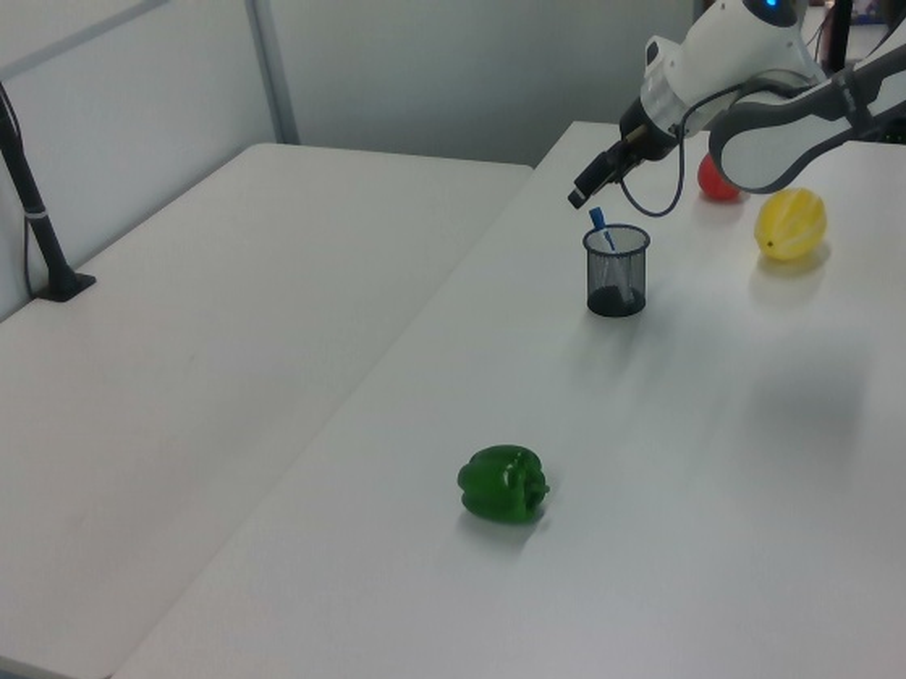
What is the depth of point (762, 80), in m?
1.06
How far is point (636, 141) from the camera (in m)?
1.18
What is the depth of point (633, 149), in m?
1.19
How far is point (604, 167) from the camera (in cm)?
118.5
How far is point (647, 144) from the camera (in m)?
1.17
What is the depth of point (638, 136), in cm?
117.0
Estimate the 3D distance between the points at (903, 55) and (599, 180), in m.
0.39
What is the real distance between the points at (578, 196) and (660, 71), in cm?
19.6
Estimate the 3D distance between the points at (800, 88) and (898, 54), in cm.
13.7
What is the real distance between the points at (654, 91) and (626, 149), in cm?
8.6
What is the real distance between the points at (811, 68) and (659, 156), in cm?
20.4
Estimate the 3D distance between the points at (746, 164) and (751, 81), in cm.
11.5
